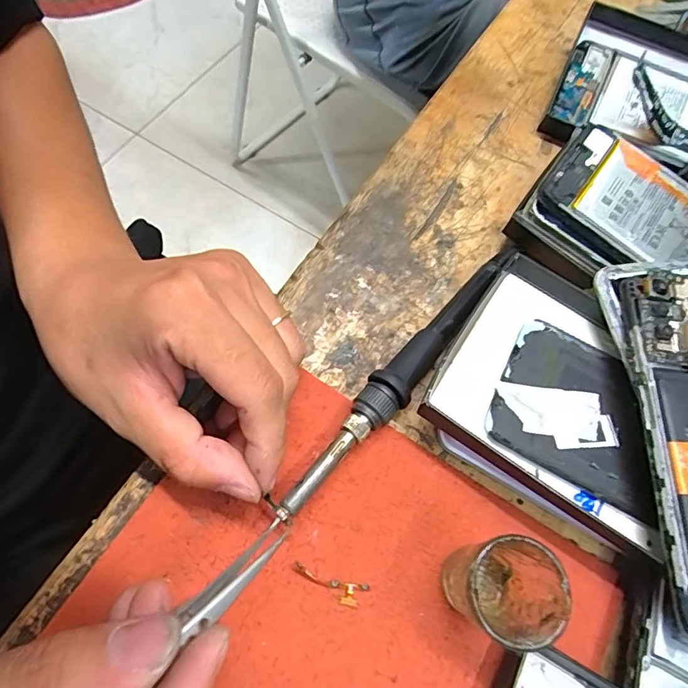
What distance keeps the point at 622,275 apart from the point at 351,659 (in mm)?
217

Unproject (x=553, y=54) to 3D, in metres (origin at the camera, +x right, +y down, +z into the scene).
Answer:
(0.154, -0.213, 0.353)

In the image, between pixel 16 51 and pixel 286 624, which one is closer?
pixel 286 624

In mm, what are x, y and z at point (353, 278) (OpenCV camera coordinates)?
(5, -37, 270)

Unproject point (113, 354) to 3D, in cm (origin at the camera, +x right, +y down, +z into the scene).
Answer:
(-8.8, 0.4, 18.3)

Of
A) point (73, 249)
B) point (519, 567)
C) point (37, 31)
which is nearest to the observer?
point (519, 567)

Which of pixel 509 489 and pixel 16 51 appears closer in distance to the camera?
pixel 509 489

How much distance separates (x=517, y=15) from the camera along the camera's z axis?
1.183ft

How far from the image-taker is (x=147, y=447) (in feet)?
0.623

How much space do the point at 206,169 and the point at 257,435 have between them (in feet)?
3.517

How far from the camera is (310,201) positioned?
44.59 inches

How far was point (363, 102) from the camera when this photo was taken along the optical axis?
1.133m

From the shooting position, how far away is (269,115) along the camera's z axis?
1.192m

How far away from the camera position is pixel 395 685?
0.193 metres

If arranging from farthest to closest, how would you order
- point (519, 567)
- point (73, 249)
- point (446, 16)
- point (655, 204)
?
point (446, 16) > point (655, 204) > point (73, 249) > point (519, 567)

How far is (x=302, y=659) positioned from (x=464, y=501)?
95 millimetres

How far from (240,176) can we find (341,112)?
12.51 inches

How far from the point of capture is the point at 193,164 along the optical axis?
1.119 meters

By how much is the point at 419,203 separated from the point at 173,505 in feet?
0.702

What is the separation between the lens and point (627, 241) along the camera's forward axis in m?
0.253

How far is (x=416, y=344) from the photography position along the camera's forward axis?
240mm

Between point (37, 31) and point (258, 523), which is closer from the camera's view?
point (258, 523)
